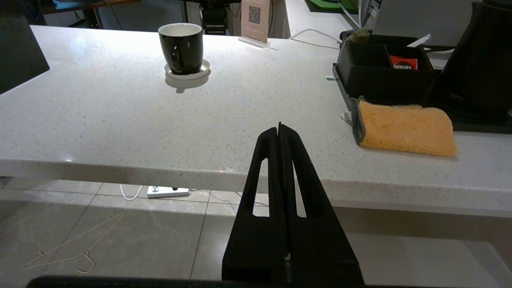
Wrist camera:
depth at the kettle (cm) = 44.5
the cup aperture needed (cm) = 8.2
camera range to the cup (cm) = 51.4
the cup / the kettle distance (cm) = 54.6
